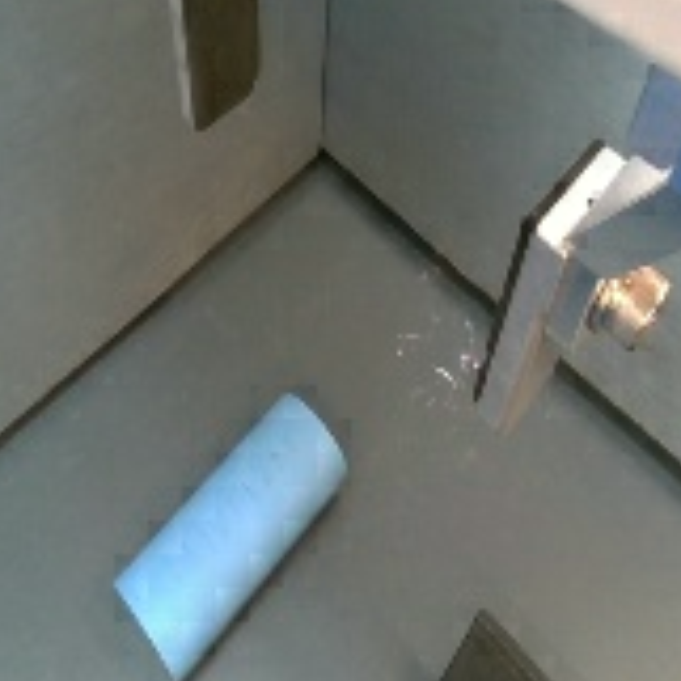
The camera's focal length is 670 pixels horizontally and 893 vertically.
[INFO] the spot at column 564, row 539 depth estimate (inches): 12.1
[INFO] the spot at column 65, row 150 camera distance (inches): 12.7
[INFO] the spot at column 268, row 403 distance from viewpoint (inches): 13.1
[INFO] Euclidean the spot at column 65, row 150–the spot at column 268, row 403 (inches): 5.5
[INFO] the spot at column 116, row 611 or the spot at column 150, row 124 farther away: spot at column 150, row 124
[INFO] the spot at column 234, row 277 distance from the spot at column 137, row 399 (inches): 3.0
